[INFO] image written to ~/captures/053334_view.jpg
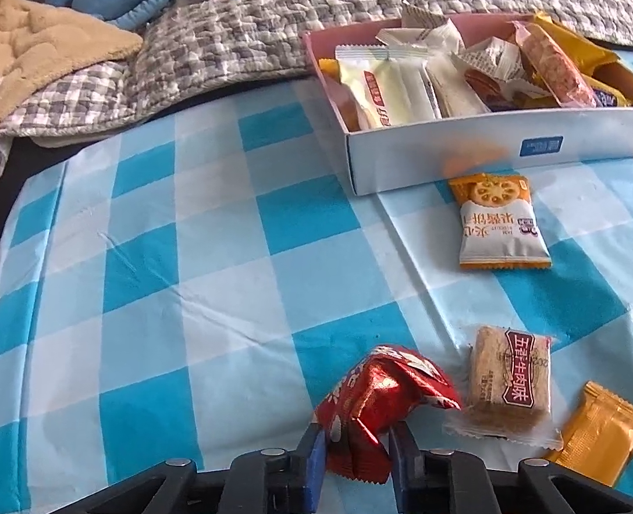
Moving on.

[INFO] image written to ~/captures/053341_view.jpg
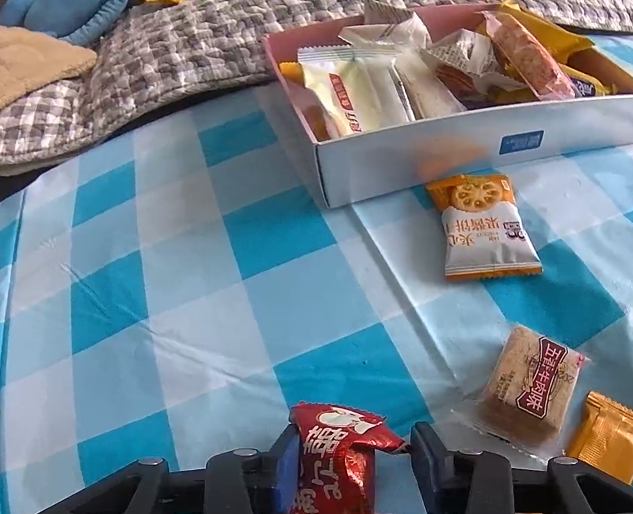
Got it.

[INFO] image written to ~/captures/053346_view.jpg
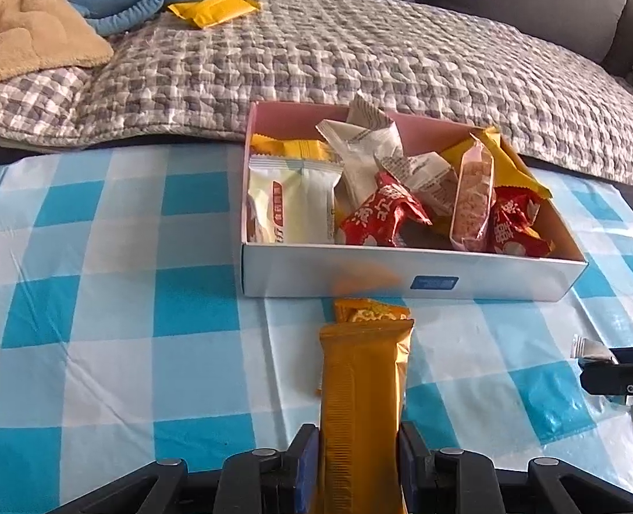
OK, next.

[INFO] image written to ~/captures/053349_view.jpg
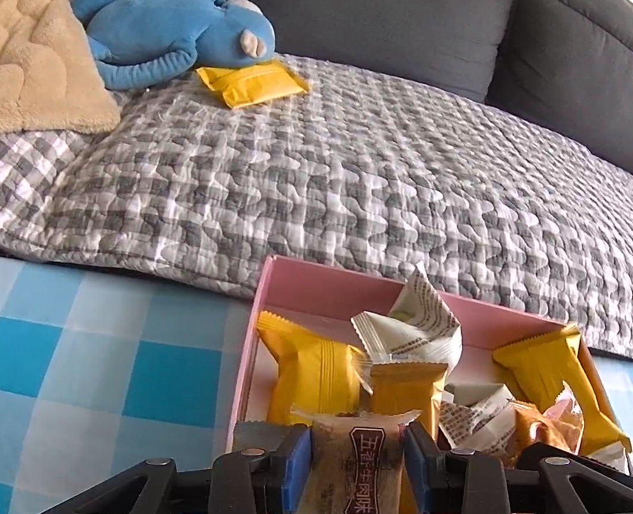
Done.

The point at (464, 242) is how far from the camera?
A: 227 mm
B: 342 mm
B
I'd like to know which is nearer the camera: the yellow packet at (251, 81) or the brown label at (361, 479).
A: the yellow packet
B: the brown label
B
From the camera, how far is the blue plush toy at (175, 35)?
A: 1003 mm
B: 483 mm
B
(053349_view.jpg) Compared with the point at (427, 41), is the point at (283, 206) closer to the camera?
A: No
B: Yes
B
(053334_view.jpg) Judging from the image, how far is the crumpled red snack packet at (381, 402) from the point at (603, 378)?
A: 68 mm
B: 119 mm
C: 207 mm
B
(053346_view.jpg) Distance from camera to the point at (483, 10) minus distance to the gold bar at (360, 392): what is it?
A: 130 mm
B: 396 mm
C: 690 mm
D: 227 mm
C
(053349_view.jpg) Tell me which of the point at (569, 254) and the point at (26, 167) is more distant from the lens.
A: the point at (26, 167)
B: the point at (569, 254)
B
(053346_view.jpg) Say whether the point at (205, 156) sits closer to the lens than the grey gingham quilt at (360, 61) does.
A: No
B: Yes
B
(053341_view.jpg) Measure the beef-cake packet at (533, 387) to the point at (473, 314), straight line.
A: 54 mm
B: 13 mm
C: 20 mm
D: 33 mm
A
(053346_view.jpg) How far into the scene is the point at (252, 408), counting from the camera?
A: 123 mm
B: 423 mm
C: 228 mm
C
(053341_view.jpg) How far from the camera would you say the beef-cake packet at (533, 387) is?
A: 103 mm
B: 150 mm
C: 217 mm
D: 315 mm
B
